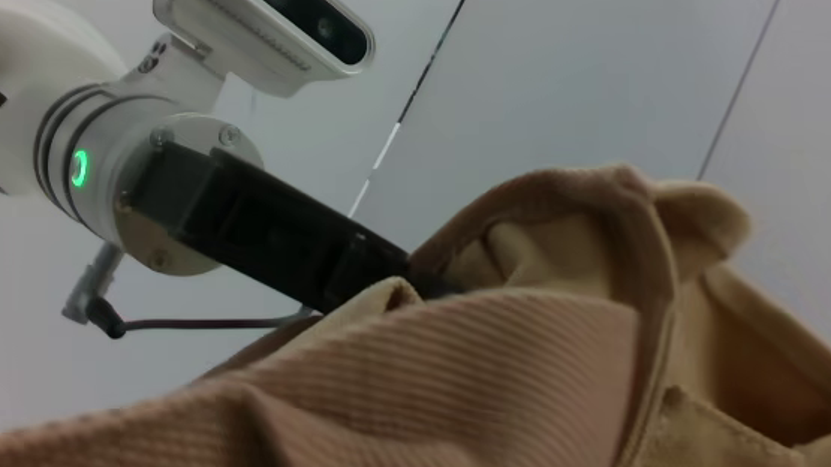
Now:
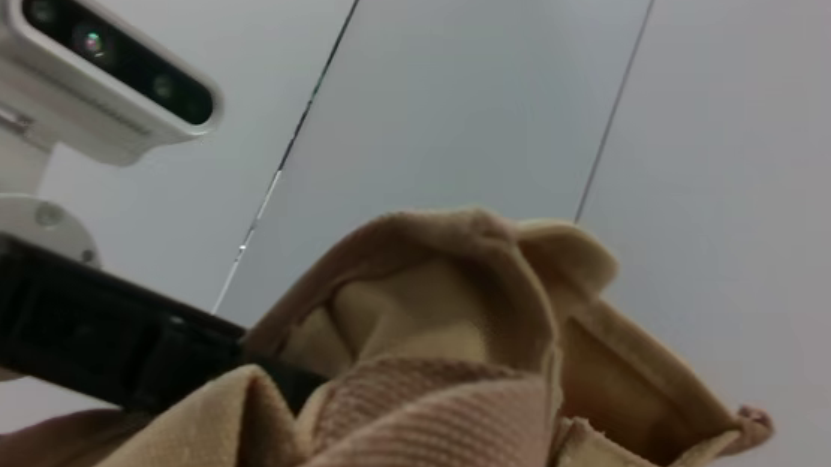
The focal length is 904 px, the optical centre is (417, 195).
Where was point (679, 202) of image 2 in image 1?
[805, 174]
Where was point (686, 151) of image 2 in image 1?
[818, 122]
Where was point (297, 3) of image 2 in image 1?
out of view
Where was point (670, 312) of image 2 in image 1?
[785, 283]
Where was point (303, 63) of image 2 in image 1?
[431, 14]
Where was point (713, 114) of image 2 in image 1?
out of view
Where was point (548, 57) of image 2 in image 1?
[680, 19]
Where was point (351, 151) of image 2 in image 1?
[472, 104]
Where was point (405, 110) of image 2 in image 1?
[529, 65]
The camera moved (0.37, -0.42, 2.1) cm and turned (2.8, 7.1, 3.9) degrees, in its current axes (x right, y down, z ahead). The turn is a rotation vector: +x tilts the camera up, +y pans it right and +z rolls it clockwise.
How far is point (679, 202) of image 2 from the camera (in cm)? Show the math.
Match in image 1: (805, 174)
Lens distortion: small
Corrected for the turn = (805, 174) rotated by (-2.8, -7.1, -3.9) degrees = (678, 197)
Shift in y = 197 − 202 = -5 px, too small to triangulate
Depth by eye ≈ 67.3 cm
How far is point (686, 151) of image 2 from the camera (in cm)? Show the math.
Match in image 1: (818, 122)
Lens distortion: small
Corrected for the turn = (818, 122) rotated by (-2.8, -7.1, -3.9) degrees = (685, 147)
Shift in y = 147 − 151 = -4 px, too small to triangulate
Depth by eye ≈ 68.9 cm
